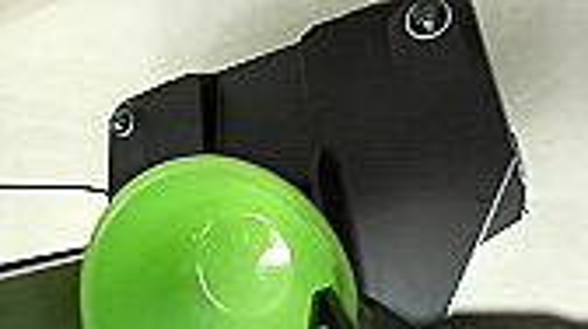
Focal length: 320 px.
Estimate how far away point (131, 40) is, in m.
0.98
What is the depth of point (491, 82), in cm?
37.0
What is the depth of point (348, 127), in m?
0.42
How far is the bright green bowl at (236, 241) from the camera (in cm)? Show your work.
Actual size ≈ 12.0 cm
Edges: (92, 241), (334, 241)
Size in pixels = 334 - 92 = 242 px
Depth = focal length × actual size / size in pixels = 320 × 12.0 / 242 = 15.9 cm
